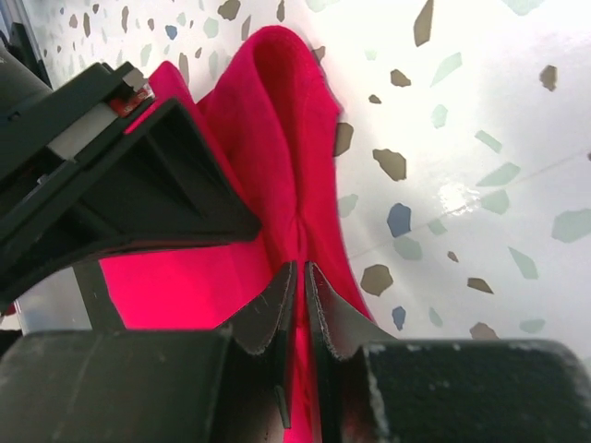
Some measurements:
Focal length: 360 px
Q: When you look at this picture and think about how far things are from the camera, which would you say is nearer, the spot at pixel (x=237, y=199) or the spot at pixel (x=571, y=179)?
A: The spot at pixel (x=571, y=179)
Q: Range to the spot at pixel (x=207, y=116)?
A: Roughly 8.6 in
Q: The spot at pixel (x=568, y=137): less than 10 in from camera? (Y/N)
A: Y
